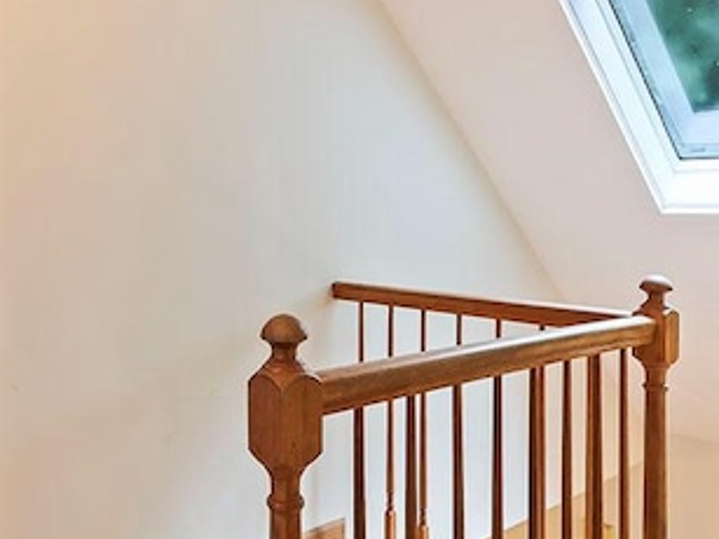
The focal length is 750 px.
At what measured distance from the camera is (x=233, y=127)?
222 cm

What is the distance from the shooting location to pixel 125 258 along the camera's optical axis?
6.45 ft

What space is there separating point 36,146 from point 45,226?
0.66 feet

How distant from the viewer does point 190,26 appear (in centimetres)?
208

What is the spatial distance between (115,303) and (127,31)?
73 centimetres

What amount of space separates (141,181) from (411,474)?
112 cm

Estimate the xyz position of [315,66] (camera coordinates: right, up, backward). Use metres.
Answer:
(-0.15, 0.68, -2.48)

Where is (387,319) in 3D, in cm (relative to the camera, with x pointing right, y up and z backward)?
(8, -17, -271)

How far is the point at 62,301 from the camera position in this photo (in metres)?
1.83

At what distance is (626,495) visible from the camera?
1909 mm

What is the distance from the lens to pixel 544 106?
2.86 metres

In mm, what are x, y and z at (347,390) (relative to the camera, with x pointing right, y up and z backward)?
(-23, -174, -1135)

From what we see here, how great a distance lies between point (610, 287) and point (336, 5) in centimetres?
181

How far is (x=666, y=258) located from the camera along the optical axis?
3209mm

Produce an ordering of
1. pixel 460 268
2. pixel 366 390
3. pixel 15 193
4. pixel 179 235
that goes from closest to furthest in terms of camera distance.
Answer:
1. pixel 366 390
2. pixel 15 193
3. pixel 179 235
4. pixel 460 268

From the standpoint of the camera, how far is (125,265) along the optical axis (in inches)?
77.5

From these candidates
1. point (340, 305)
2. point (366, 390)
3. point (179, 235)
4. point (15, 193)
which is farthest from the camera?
point (340, 305)

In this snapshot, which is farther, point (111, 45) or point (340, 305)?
point (340, 305)

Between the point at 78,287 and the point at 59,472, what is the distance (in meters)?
0.47

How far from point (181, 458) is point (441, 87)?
5.55 feet

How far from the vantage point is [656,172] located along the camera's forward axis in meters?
2.98

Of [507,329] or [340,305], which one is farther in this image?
[507,329]

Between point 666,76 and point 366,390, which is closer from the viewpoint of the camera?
point 366,390
